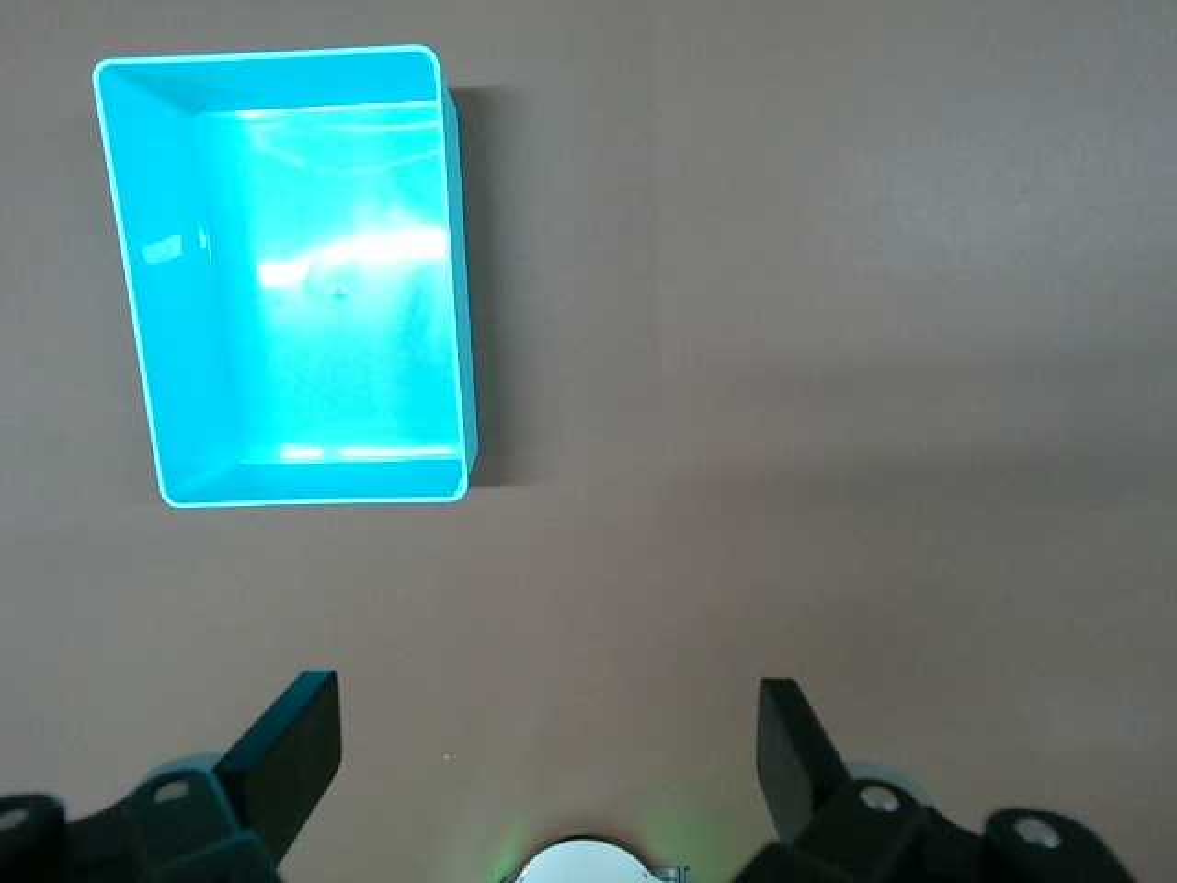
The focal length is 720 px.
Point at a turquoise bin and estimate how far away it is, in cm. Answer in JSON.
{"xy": [287, 183], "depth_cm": 59.7}
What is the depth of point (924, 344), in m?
0.614
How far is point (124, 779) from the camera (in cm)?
71.6
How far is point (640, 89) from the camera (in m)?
0.576
